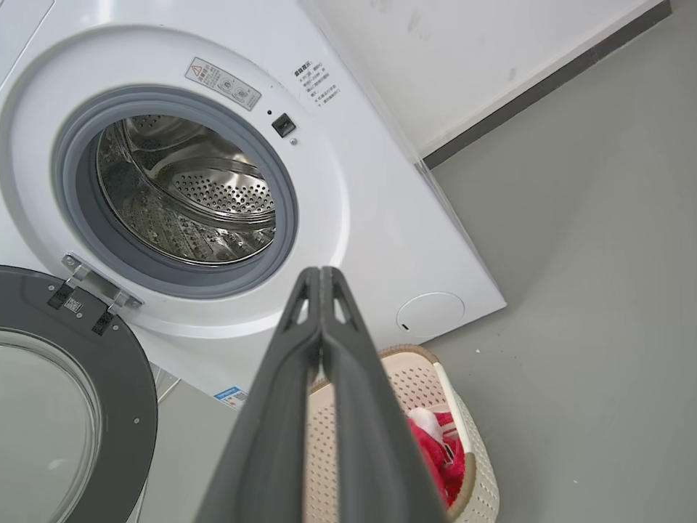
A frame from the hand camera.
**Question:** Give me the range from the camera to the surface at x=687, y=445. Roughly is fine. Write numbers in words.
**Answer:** Sixteen inches

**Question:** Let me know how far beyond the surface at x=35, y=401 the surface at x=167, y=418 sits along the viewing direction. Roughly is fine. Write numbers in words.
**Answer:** Twenty-seven inches

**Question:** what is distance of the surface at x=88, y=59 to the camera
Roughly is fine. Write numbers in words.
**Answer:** Fourteen inches

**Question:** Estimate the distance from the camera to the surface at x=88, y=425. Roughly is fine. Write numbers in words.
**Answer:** Nineteen inches

